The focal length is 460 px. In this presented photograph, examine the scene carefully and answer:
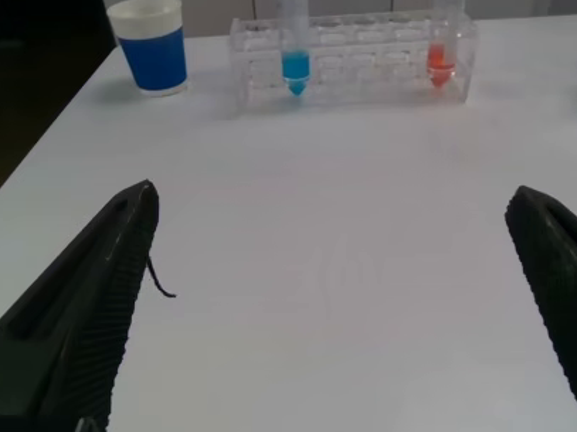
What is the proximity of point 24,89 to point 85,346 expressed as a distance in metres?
2.852

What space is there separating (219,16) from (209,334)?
1.208 meters

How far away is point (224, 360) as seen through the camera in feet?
0.836

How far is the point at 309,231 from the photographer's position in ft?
1.090

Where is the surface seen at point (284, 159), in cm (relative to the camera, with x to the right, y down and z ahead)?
(-0.4, -5.0, 40.6)

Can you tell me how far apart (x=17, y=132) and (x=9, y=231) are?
2076 mm

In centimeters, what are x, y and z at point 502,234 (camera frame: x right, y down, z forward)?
(14.9, 1.3, 31.7)

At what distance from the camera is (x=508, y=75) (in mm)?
507

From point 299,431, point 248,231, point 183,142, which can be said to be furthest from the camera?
point 183,142

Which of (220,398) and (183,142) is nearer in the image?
(220,398)

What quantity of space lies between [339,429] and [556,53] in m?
0.535

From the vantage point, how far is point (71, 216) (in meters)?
0.364

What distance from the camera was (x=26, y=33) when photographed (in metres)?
3.159

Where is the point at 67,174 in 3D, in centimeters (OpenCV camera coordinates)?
(-19.8, -3.7, 41.0)

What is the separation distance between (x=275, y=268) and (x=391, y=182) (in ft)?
0.425

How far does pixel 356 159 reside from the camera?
0.399 metres

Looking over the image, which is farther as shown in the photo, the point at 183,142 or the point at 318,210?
the point at 183,142

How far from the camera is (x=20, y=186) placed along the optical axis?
1.315 ft

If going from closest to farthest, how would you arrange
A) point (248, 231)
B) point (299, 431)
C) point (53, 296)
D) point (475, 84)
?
point (53, 296) → point (299, 431) → point (248, 231) → point (475, 84)

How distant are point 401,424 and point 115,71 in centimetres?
53.7

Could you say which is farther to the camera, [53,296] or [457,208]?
[457,208]

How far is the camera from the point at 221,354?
0.258 m

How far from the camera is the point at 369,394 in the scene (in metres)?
0.235
